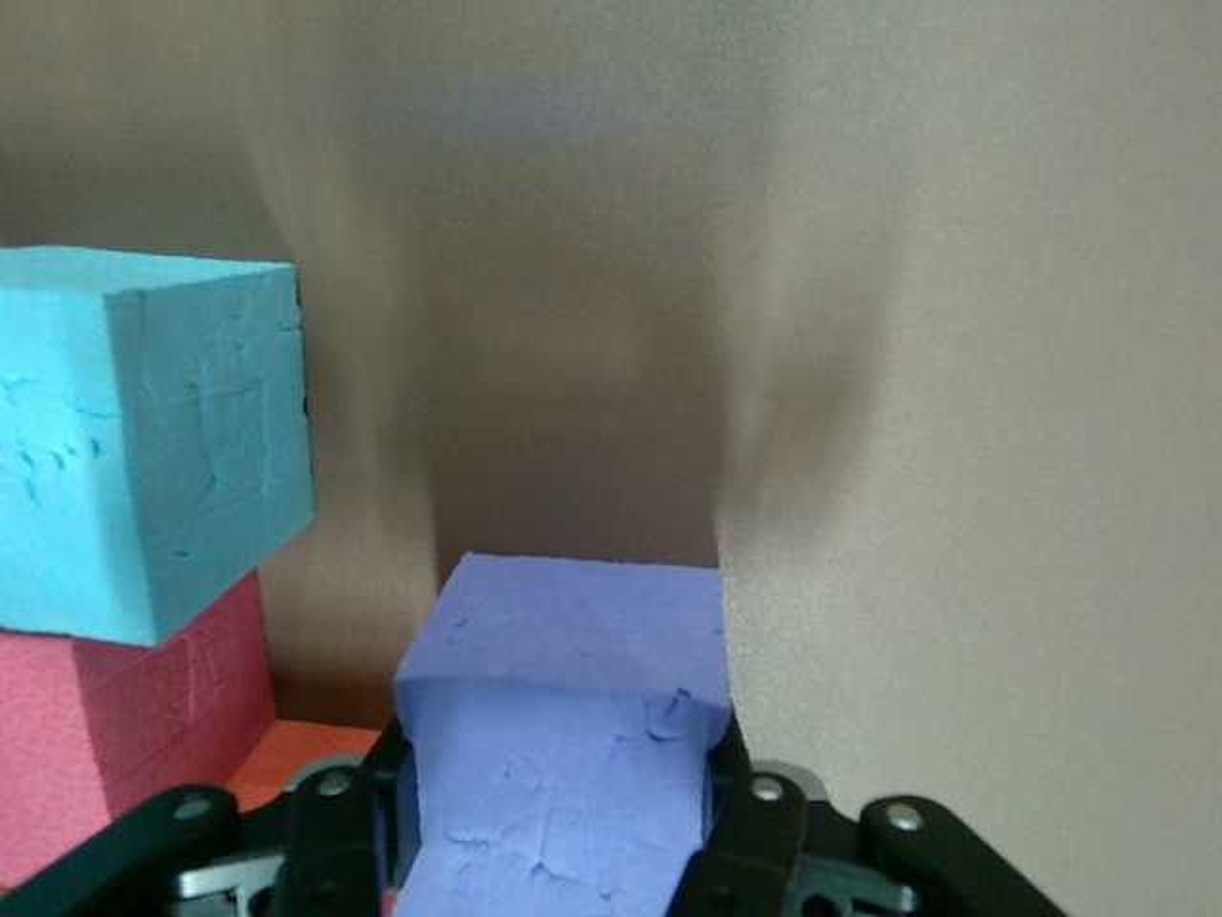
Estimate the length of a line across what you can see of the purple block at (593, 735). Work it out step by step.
True span ≈ 5.6 cm
Endpoints: (407, 735), (720, 735)
Span in pixels = 720 − 407 = 313 px
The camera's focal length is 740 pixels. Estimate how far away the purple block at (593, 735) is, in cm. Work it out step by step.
Distance from the camera = focal length × true span / span in pixels = 740 × 5.6 / 313 = 13.2 cm
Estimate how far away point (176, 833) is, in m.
0.10
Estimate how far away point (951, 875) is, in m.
0.09
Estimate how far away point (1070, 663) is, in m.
0.18
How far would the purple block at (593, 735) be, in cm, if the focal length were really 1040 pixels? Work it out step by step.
Distance from the camera = focal length × true span / span in pixels = 1040 × 5.6 / 313 = 18.6 cm
